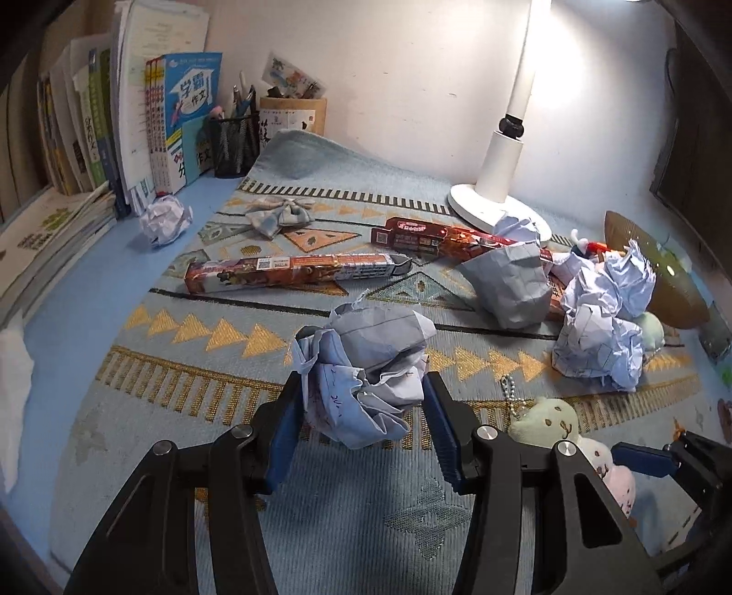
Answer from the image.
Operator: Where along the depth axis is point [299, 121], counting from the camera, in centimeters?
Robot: 30.2 centimeters
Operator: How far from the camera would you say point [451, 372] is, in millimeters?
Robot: 168 millimeters
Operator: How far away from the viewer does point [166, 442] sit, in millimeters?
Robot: 65 millimeters
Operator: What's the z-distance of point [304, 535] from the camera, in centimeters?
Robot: 9.4 centimeters
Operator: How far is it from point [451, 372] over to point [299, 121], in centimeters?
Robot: 34.1 centimeters
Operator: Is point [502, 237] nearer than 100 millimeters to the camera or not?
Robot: nope
